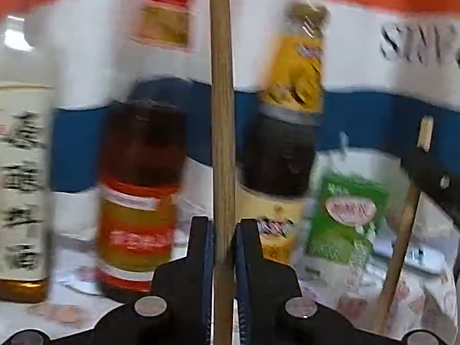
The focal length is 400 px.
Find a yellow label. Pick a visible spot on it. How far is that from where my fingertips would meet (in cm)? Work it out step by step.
Where the fingertips would meet: pixel (217, 230), depth ≈ 13.1 cm
Yellow label: pixel (294, 87), depth ≈ 27.9 cm
Ahead = object depth - fingertip depth = 27.9 - 13.1 = 14.8 cm
Right of the fingertips ≈ 5.4 cm
Down from the fingertips ≈ -6.2 cm
Straight-line distance = √(ahead² + right² + down²) = √(14.8² + 5.4² + (-6.2)²) = 16.9 cm
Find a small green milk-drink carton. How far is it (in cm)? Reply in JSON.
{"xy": [351, 204], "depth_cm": 33.9}
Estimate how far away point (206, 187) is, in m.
0.32
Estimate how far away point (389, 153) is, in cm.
37.0
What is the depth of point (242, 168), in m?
0.30
